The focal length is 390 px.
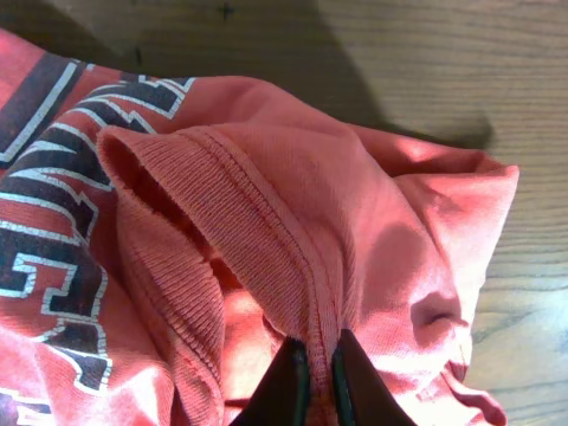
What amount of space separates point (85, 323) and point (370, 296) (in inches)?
3.57

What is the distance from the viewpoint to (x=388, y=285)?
142mm

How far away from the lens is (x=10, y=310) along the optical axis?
9.7cm

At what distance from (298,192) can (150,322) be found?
53mm

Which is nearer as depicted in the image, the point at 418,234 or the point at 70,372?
the point at 70,372

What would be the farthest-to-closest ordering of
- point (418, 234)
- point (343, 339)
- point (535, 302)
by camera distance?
point (535, 302) > point (418, 234) > point (343, 339)

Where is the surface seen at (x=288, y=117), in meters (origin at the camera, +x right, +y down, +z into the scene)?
(0.002, -0.032, 0.130)

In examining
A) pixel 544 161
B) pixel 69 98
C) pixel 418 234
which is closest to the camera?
pixel 69 98

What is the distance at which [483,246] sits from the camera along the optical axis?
174 mm

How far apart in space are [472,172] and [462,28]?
6.9 centimetres

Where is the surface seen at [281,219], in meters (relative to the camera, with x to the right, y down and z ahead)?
(-0.001, 0.002, 0.093)

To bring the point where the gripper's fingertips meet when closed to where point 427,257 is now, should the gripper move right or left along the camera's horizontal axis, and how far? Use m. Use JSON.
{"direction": "right", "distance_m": 0.049}

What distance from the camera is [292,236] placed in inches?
3.61

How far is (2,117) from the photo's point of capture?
0.119 metres

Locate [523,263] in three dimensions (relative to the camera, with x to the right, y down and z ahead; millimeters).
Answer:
(149, 31, 225)

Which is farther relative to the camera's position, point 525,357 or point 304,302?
point 525,357

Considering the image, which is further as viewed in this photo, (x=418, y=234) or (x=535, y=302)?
(x=535, y=302)

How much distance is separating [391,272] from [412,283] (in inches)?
0.41

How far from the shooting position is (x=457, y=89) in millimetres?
183

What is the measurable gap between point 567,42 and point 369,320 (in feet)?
0.594

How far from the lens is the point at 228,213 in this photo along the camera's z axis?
0.304ft

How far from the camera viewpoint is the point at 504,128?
0.194 metres

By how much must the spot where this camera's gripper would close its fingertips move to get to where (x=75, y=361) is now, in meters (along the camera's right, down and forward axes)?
(-0.060, 0.003, 0.004)

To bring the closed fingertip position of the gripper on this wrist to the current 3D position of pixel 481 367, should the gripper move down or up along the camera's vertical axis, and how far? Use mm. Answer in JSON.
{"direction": "down", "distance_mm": 69}

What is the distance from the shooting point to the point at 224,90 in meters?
0.134

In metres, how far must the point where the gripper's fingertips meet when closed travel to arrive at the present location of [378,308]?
0.053

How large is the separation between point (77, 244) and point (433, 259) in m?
0.124
